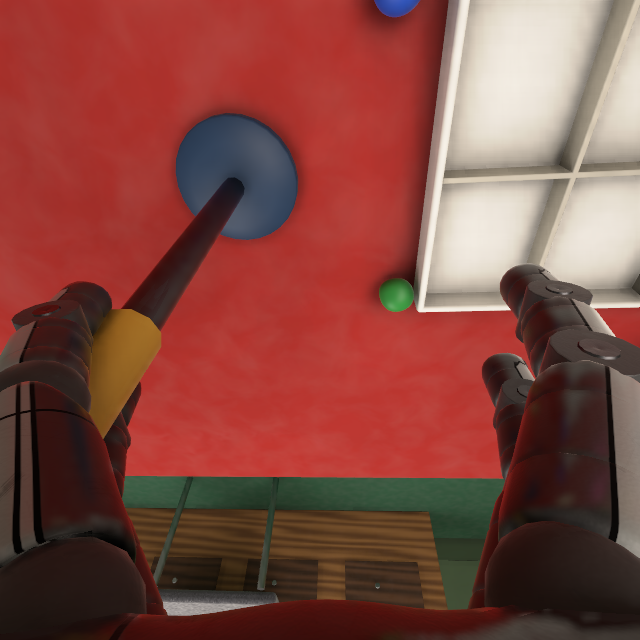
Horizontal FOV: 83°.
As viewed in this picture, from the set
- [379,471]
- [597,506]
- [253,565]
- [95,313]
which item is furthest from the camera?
[253,565]

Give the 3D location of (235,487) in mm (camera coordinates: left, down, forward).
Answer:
(498, 988, 2115)

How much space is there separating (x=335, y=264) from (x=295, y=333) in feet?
0.289

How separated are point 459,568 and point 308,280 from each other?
8.901 ft

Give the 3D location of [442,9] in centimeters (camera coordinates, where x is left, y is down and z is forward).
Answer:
(-7.1, -18.0, 20.8)

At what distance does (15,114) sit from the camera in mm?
249

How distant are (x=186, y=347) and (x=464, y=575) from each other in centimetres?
268.0

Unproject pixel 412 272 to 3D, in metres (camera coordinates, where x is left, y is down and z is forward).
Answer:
(-0.081, -0.042, 0.314)

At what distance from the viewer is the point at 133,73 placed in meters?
0.232

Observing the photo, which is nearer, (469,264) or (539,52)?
(539,52)

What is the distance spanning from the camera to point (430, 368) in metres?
0.385

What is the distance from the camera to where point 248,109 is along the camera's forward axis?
24.2 cm

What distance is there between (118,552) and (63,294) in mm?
94

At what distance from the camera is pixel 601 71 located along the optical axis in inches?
8.25

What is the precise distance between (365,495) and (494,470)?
1.812 metres

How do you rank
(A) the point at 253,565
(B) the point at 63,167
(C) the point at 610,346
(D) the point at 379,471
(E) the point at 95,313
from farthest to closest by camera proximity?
(A) the point at 253,565 > (D) the point at 379,471 > (B) the point at 63,167 > (E) the point at 95,313 > (C) the point at 610,346

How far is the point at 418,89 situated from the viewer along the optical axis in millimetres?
232

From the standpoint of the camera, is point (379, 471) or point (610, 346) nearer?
point (610, 346)

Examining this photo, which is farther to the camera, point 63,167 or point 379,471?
point 379,471

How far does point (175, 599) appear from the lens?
1.631 meters

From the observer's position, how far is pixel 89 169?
10.65 inches

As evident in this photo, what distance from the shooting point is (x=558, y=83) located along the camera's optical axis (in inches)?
8.81

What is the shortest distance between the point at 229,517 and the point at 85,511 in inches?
100.78
